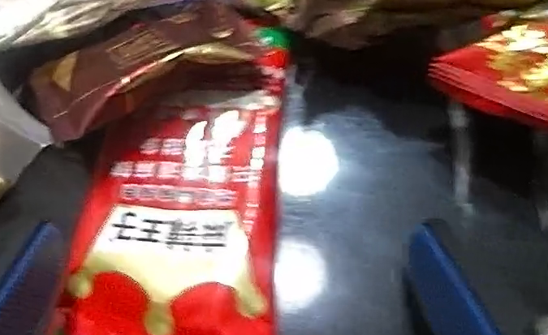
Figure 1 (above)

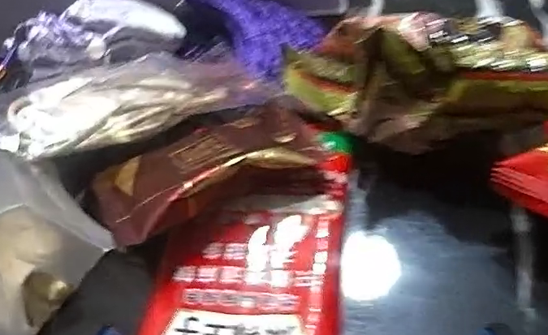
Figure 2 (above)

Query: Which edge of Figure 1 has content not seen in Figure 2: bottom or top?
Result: Bottom.
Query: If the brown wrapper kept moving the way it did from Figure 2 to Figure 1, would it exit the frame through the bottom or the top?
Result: The top.
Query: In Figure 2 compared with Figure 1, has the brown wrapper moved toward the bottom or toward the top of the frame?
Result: Toward the bottom.
